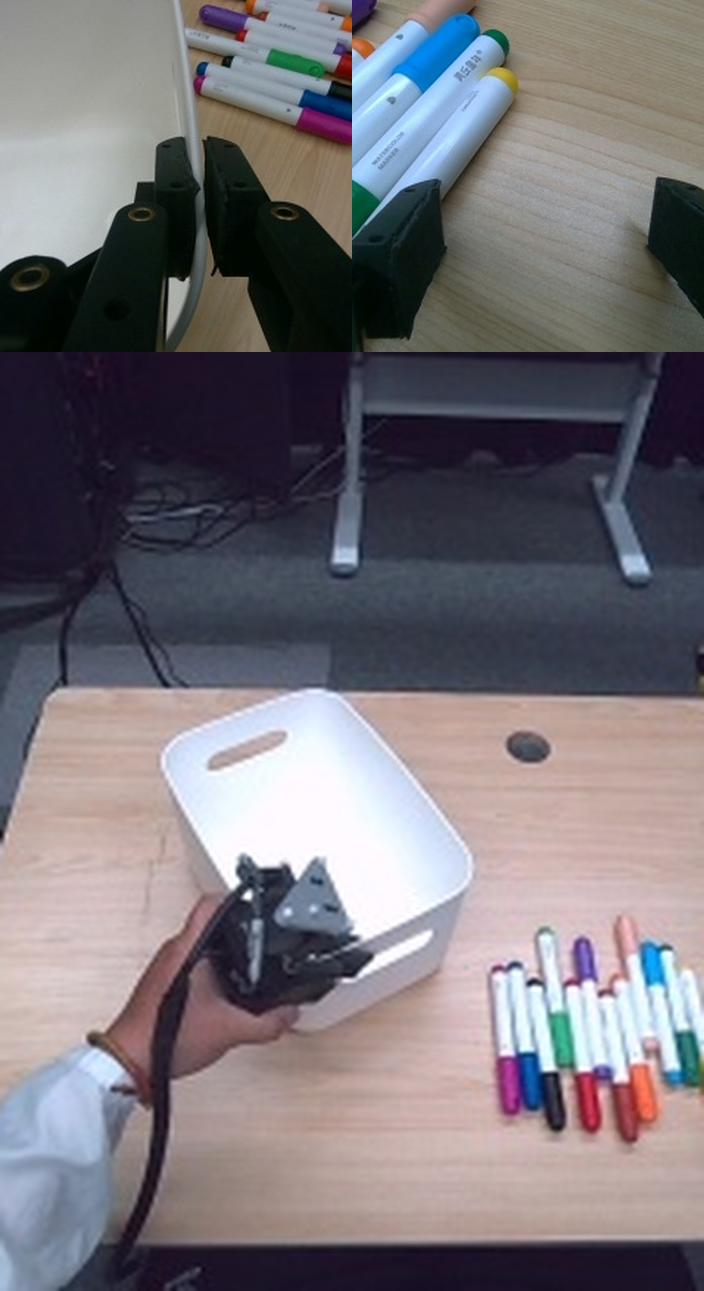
### What's the z-distance of the yellow-capped marker at pixel (x=452, y=140) from the camera?
A) 2.2 cm B) 3.7 cm C) 10.9 cm D) 6.4 cm
C)

### how far is it the yellow-capped marker at pixel (x=452, y=140) to the spot at (x=570, y=280)
A) 6.1 cm B) 12.0 cm
A)

### what is the distance from camera to the spot at (x=685, y=31) minus the distance to the spot at (x=459, y=189)
A) 4.6 cm B) 8.4 cm C) 2.6 cm D) 1.4 cm
A)

### distance from camera to the spot at (x=535, y=218)?
A) 7.5 cm B) 11.0 cm
B)

### What is the distance between the spot at (x=459, y=189) and the spot at (x=468, y=222), measured point to point, in cm?
1.3 cm

### Which is the more faraway one, the spot at (x=483, y=231) or the spot at (x=583, y=37)?
A) the spot at (x=483, y=231) B) the spot at (x=583, y=37)
B)

